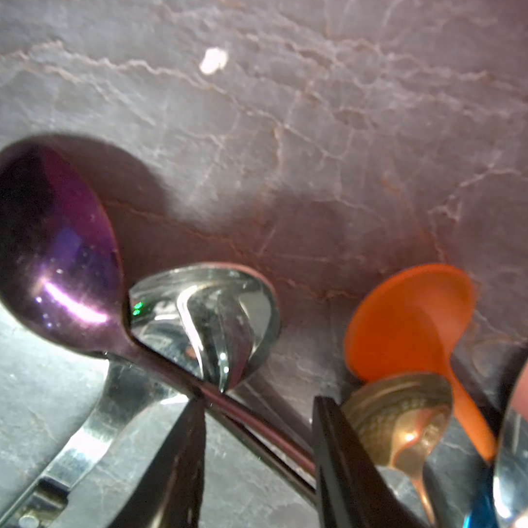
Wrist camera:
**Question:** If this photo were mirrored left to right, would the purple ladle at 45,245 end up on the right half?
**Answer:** yes

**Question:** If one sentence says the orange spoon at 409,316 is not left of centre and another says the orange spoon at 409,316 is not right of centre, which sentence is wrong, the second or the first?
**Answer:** the second

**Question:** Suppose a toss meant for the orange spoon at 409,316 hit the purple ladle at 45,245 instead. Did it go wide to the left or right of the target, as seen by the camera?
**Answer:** left

